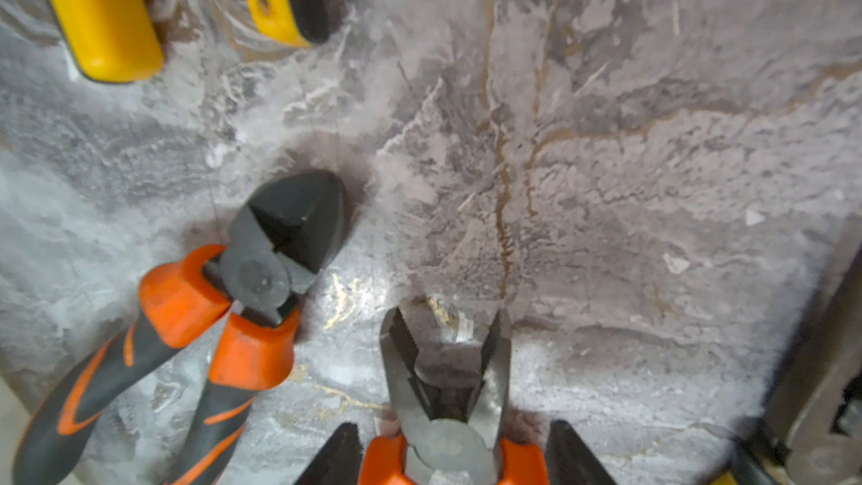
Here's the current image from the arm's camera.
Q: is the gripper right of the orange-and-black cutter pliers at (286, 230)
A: Yes
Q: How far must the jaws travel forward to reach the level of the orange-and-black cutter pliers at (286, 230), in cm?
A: ~1.5 centimetres
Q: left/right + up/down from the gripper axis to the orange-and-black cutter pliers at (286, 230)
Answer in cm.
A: 4.2 centimetres left, then 5.2 centimetres up
